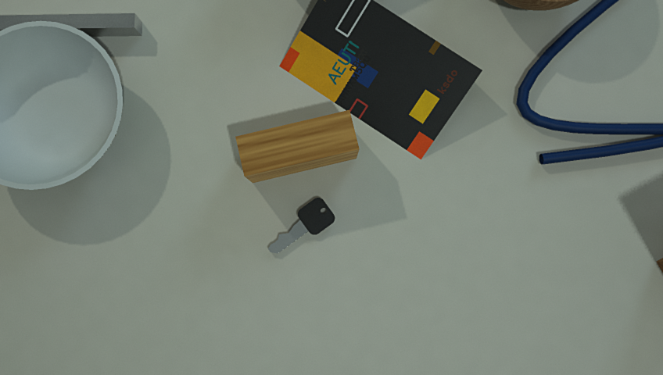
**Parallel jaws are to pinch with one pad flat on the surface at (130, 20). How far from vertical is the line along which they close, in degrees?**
1

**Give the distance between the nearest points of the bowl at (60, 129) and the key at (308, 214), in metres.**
0.11

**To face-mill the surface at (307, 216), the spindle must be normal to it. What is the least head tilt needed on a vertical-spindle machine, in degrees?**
0

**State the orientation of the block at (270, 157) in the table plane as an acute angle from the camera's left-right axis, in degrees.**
14

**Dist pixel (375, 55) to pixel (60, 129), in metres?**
0.20

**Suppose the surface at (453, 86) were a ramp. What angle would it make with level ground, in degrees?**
18

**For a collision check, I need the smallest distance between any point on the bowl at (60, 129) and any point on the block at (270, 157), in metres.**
0.07

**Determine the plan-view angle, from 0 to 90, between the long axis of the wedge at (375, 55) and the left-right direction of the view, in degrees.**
34

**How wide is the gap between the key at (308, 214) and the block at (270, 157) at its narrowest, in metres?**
0.02

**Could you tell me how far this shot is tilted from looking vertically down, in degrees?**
6

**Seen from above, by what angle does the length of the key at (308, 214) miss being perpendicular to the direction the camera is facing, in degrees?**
36

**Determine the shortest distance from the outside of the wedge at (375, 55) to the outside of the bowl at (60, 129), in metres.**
0.09

